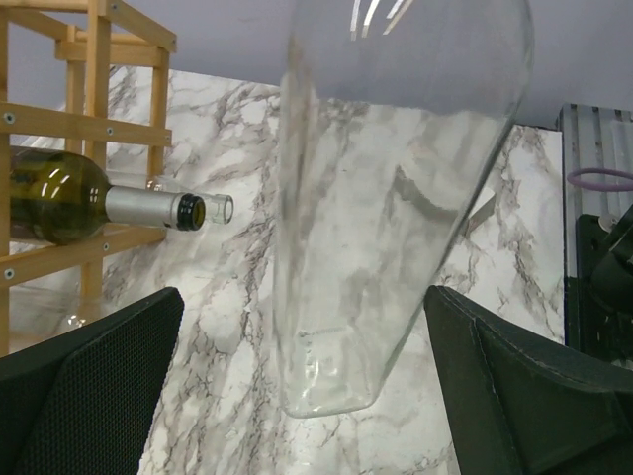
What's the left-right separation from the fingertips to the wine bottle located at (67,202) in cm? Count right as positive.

-18.2

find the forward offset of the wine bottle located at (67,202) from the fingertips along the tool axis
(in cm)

14.7

